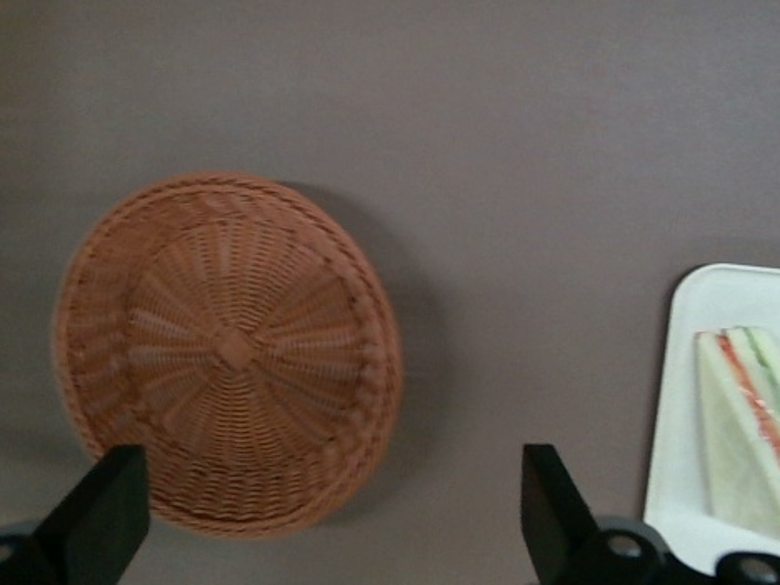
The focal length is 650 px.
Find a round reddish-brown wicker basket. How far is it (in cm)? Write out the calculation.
Position in the image: (225, 335)
Edge pixels: (94, 228), (366, 479)
Size in pixels = √((366 - 94)² + (479 - 228)²) = 370 px
True size ≈ 29.1 cm
Distance from the camera = focal length · true size / size in pixels = 650 · 29.1 / 370 = 51.1 cm
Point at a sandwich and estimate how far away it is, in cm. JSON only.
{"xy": [779, 485], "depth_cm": 47.8}
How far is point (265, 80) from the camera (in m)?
0.532
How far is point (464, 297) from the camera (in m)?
0.516
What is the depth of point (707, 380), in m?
0.482
